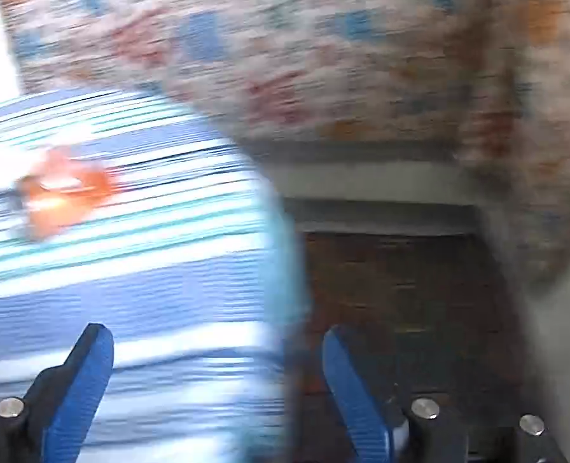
Q: Point (545, 154) — depth?
(A) 49.1 cm
(B) 29.6 cm
A: (A) 49.1 cm
Q: Point (62, 272) — depth?
(A) 13.4 cm
(B) 23.2 cm
A: (B) 23.2 cm
Q: Point (48, 401) — depth?
(A) 11.1 cm
(B) 6.6 cm
(C) 4.0 cm
A: (B) 6.6 cm
Q: Point (462, 455) — depth?
(A) 13.2 cm
(B) 6.1 cm
(C) 9.0 cm
A: (B) 6.1 cm
